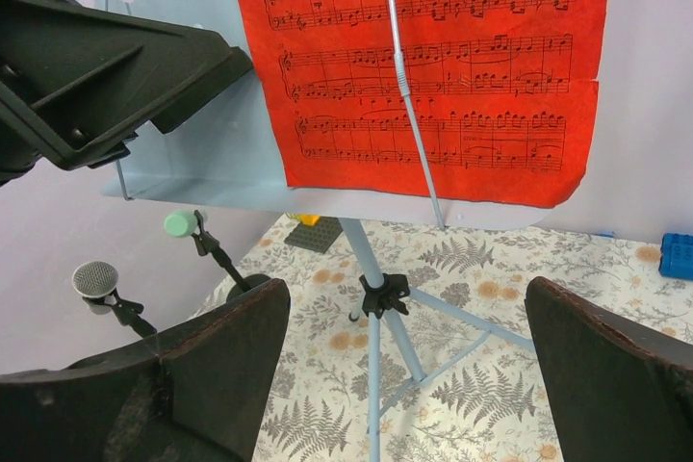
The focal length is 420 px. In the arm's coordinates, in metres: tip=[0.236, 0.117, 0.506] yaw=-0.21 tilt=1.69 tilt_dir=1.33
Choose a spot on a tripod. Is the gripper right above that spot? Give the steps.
Tripod: at (382, 289)
Going straight down, the gripper lands: below the picture
Offset right in the picture ≈ -0.089 m
Offset up in the picture ≈ 0.207 m
Picture right, in the arm's axes = (cos(yaw), sin(yaw)) = (cos(-0.21), sin(-0.21)) = (0.978, -0.208)
Picture up, in the arm's axes = (-sin(yaw), cos(yaw)) = (0.208, 0.978)
Move = offset right × picture right + offset up × picture up = -0.089 × (0.978, -0.208) + 0.207 × (0.208, 0.978) = (-0.044, 0.221) m
New position = tip + move = (0.236, 0.117) + (-0.044, 0.221) = (0.192, 0.338) m
Distance to move = √((-0.044)² + 0.221²) = 0.225 m
Lined up (within 0.02 m)? 0.225 ≥ 0.02, so no
